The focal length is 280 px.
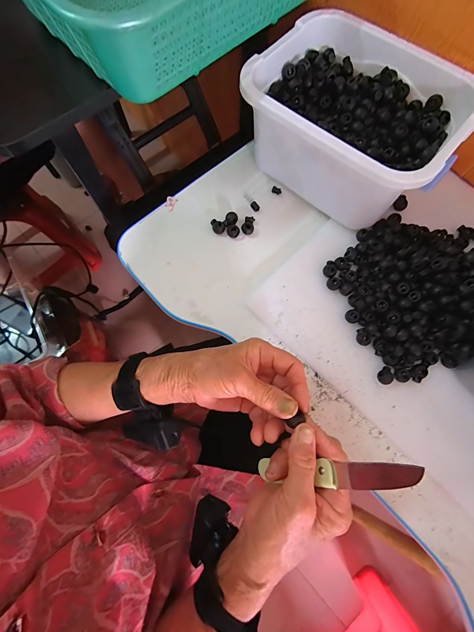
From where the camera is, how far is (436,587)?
82.9 cm

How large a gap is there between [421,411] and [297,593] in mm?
979

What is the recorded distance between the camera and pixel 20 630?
16.8cm

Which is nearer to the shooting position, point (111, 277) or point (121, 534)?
point (121, 534)

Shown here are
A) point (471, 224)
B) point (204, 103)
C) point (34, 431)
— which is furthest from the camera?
point (204, 103)

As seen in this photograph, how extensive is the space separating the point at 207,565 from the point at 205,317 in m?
0.26

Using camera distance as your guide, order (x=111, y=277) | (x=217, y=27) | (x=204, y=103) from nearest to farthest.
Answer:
(x=217, y=27)
(x=204, y=103)
(x=111, y=277)

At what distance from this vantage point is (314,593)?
87.9cm

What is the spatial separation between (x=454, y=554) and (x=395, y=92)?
21.98 inches

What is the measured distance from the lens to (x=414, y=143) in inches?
13.74

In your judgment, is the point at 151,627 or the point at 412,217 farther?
the point at 412,217

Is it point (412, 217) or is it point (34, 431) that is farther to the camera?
point (412, 217)

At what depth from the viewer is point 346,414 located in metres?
0.35

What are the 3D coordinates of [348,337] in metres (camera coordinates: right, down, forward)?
(0.144, 0.028, 0.360)

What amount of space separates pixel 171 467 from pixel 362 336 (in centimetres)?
28.3

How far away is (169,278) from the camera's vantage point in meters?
0.39

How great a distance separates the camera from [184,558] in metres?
0.32

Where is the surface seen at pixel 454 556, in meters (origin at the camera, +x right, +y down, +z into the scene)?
(0.243, 0.269, 0.312)

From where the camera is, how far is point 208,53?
336mm

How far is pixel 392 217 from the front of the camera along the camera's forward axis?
0.40 meters

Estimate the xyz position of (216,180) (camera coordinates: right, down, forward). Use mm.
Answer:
(-31, -207, 427)

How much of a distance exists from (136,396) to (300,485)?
17.9 centimetres

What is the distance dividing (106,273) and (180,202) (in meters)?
0.79
